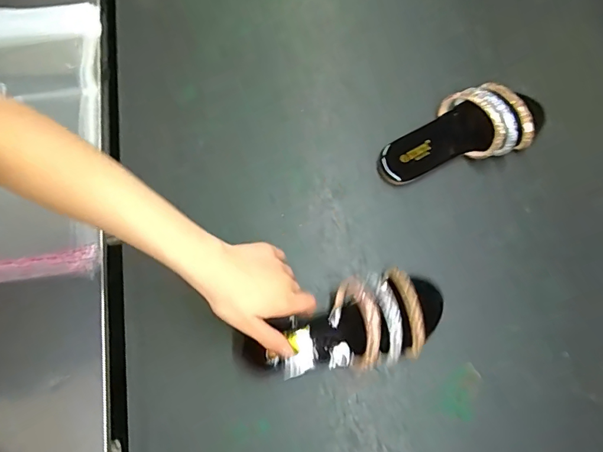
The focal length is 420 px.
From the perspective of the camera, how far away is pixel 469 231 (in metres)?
0.570

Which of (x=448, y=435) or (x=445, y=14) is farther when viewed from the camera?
(x=445, y=14)

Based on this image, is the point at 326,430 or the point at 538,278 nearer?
the point at 326,430

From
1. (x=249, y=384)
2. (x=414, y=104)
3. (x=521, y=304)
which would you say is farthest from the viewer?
(x=414, y=104)

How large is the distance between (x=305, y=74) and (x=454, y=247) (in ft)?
1.064

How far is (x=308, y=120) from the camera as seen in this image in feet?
1.967

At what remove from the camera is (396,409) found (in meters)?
0.514

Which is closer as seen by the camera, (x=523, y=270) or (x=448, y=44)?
(x=523, y=270)

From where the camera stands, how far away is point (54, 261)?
0.493 metres

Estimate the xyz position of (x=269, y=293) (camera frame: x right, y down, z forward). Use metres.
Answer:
(-0.030, 0.065, 0.408)

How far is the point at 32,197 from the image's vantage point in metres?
0.310

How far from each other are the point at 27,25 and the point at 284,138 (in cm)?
36.9

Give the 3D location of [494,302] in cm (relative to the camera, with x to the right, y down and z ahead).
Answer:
(25.0, 9.9, 54.9)

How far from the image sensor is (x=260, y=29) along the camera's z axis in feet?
2.083

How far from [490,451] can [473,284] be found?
0.648ft

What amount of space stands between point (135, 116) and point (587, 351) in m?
0.675

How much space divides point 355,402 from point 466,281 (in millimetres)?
211

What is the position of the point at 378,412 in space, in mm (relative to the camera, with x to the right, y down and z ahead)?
(93, 225, 512)

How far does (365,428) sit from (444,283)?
206 mm

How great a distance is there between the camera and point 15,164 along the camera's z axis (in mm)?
292

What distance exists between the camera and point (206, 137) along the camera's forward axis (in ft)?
1.921

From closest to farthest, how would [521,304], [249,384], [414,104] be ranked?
1. [249,384]
2. [521,304]
3. [414,104]

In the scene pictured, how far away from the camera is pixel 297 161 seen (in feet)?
1.936
